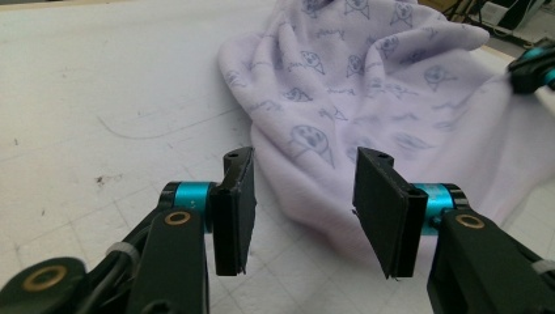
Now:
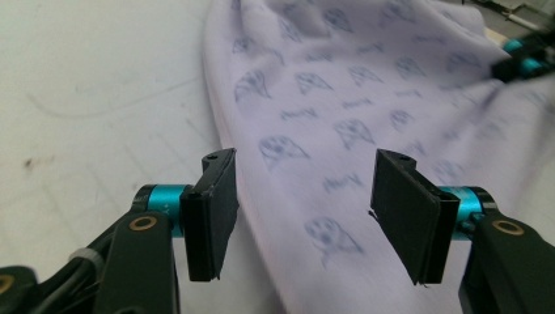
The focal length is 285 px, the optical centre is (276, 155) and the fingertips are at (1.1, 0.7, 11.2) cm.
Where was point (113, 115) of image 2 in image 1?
[172, 137]
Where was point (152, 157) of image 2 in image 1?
[209, 177]
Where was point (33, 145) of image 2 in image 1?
[103, 164]
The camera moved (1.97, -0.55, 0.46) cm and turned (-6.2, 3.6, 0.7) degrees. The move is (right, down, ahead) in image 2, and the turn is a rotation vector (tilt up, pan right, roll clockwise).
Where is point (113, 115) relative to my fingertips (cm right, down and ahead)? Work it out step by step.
Match in image 1: (172, 137)
Lens distortion: small
Without the rotation = (172, 137) rotated by (6.2, -3.6, -0.7) degrees = (149, 106)
Shift in x = 149 - 113 = 36 px
Pixels from centre = 149 - 276 = -127 px
Depth = (focal length × move right - pixels from centre × move ahead) / shift = (285 × 1.97 - (-127) × 0.46) / 36 = (561.45 - (-58.42)) / 36 = 619.87 / 36 = 17.2 cm
Right of the camera ≈ -10.0 cm
Down from the camera ≈ -2.5 cm
Offset = (right, down, depth) - fingertips = (-10.0, -2.5, 17.2) - (1.1, 0.7, 11.2) = (-11.1, -3.2, 6.0) cm
Would the fingertips close on that exact spot? no
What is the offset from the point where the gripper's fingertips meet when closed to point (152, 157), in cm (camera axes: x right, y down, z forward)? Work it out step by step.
Match in image 1: (209, 177)
Lens distortion: small
Without the rotation = (209, 177) rotated by (6.2, -3.6, -0.7) degrees = (190, 147)
Shift in x = 190 - 152 = 38 px
Pixels from centre = 190 - 276 = -86 px
Depth = (focal length × move right - pixels from centre × move ahead) / shift = (285 × 1.97 - (-86) × 0.46) / 38 = (561.45 - (-39.56)) / 38 = 601.01 / 38 = 15.8 cm
Right of the camera = (x - centre x) × depth / focal length = (152 - 276) × 15.8 / 285 = -6.9 cm
Down from the camera = (y - centre y) × depth / focal length = (157 - 155) × 15.8 / 285 = 0.1 cm
Offset = (right, down, depth) - fingertips = (-6.9, 0.1, 15.8) - (1.1, 0.7, 11.2) = (-8.0, -0.6, 4.6) cm
Would the fingertips close on that exact spot? no
